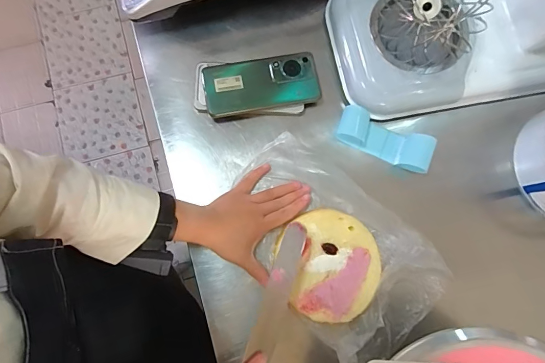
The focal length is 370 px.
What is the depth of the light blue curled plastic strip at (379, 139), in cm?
52.7
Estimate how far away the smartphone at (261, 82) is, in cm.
53.9
